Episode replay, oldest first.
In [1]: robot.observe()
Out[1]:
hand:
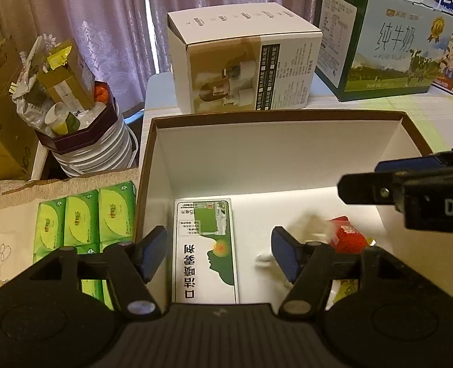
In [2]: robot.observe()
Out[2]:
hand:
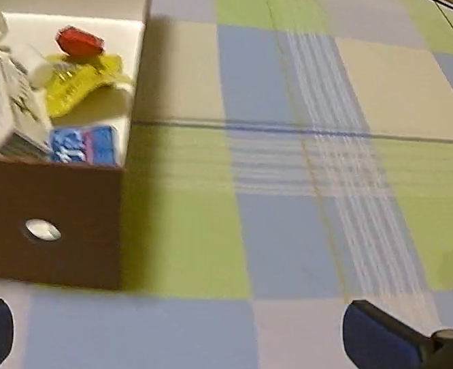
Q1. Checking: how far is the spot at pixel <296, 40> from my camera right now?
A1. around 21.7 inches

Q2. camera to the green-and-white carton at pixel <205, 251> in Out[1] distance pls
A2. around 8.5 inches

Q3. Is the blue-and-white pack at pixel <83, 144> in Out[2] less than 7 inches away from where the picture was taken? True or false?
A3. false

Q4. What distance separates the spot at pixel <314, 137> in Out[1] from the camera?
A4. around 8.7 inches

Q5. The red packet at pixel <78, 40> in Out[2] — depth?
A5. around 17.0 inches

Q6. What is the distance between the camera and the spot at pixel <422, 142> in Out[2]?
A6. around 18.5 inches

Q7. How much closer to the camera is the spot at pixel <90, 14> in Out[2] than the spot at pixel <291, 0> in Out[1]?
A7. 19.7 inches

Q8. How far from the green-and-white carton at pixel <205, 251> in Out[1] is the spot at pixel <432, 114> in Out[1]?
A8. around 18.9 inches

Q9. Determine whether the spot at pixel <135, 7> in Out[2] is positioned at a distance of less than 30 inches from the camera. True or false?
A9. true

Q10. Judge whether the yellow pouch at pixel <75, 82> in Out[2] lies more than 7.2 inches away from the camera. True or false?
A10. true

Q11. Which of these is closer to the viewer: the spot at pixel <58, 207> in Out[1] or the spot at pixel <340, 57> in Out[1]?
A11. the spot at pixel <340, 57> in Out[1]

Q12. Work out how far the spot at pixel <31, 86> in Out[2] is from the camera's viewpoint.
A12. around 15.6 inches

